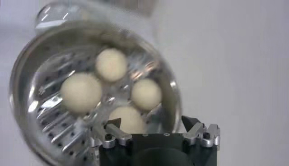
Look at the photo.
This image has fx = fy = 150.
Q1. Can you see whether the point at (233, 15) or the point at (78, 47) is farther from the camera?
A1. point at (233, 15)

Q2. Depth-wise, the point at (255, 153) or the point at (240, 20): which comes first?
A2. point at (255, 153)

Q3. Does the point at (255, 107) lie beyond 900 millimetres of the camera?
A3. no

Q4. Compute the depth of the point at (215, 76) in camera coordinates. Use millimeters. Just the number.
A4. 451

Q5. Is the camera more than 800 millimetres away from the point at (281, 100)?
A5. no

